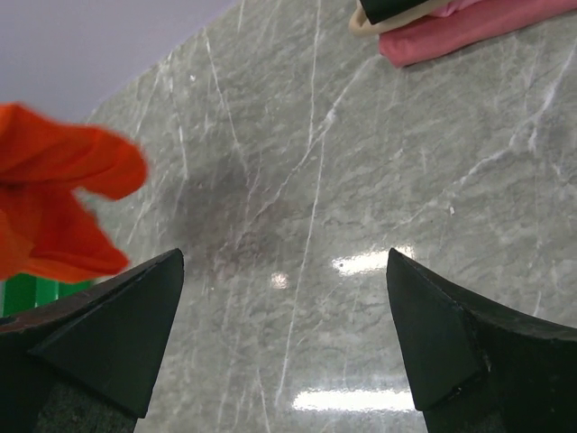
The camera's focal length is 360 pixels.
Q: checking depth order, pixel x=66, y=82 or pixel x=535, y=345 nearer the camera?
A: pixel x=535, y=345
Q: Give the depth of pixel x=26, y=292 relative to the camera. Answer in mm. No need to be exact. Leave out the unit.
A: 770
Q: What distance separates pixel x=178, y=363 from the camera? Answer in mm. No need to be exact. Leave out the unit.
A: 510
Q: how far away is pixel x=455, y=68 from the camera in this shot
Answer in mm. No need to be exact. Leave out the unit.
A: 361
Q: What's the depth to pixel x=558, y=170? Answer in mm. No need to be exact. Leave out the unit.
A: 300
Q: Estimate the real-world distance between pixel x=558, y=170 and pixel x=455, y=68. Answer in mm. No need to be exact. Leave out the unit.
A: 142
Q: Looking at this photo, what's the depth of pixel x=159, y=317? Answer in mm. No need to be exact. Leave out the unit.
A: 123
